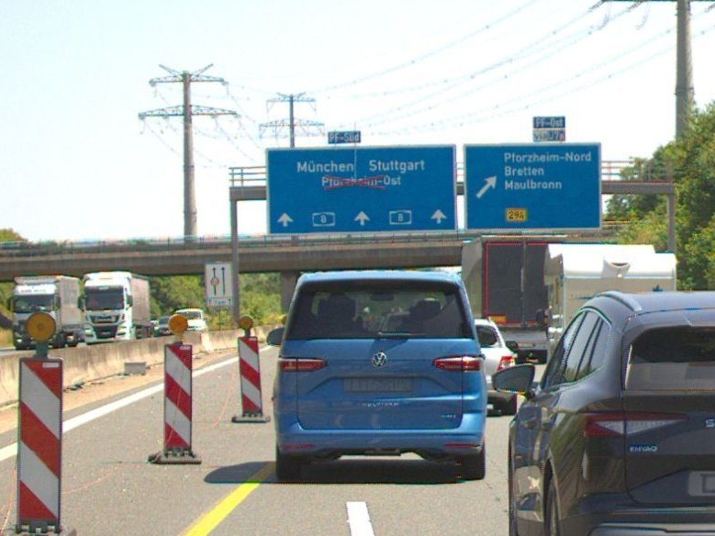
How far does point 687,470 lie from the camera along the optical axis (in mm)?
13862

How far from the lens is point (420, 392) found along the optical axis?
27.2 meters

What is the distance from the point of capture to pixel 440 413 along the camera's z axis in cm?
2719

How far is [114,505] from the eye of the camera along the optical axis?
932 inches

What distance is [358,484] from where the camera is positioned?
2675cm

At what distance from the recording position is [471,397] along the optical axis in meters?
27.2

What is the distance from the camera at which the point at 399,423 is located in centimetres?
2716

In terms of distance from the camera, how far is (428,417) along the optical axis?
27.2 m

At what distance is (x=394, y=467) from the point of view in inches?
1156

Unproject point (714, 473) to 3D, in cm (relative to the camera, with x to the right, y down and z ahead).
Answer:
(158, 90, 1385)
